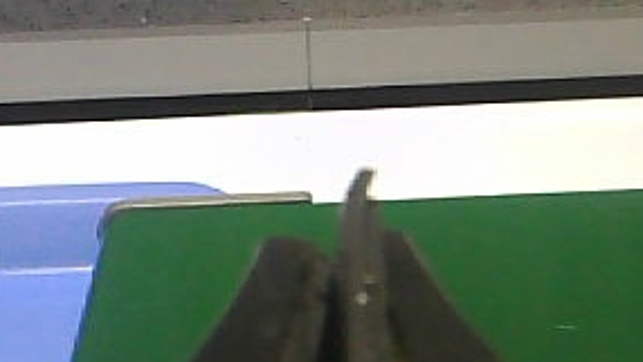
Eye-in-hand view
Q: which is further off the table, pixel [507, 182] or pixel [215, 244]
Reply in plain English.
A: It's pixel [215, 244].
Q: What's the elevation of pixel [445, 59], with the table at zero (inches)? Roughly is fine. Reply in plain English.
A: It's 1in up.
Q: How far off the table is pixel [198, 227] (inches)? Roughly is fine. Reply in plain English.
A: It's 3in up.
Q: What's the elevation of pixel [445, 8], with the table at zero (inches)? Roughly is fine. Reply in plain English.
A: It's 2in up.
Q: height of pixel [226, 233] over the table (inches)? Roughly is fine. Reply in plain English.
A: It's 3in up.
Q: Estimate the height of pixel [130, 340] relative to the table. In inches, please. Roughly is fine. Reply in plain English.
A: Its height is 3in.
